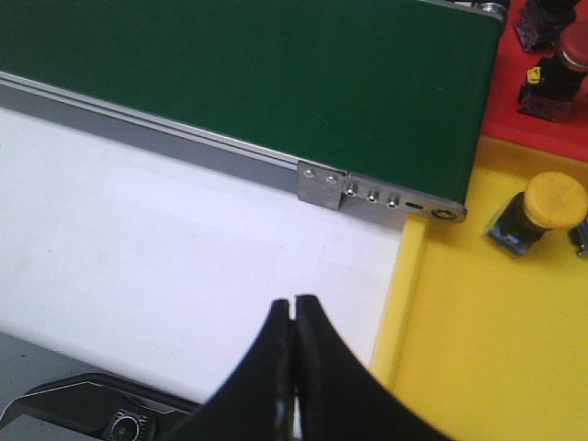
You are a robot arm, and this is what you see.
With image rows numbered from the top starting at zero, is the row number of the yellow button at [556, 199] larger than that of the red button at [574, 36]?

yes

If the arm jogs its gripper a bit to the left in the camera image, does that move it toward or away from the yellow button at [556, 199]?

away from

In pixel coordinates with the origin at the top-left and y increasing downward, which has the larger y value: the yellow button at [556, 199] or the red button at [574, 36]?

the yellow button

